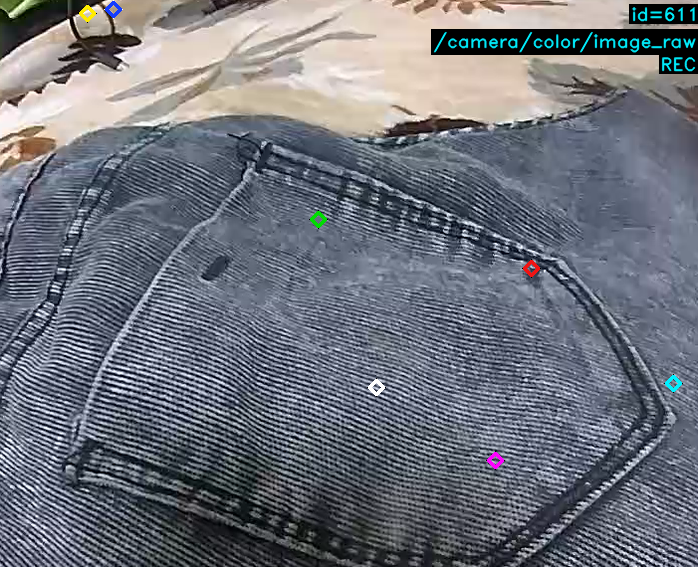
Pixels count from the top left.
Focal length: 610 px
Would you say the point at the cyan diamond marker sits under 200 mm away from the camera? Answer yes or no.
yes

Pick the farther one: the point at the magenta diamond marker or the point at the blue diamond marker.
point at the blue diamond marker

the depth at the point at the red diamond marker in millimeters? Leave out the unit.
160

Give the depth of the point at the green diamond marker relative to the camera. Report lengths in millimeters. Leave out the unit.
167

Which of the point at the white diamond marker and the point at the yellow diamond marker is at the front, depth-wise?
point at the white diamond marker

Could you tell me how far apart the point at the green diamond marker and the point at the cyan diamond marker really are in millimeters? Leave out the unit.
100

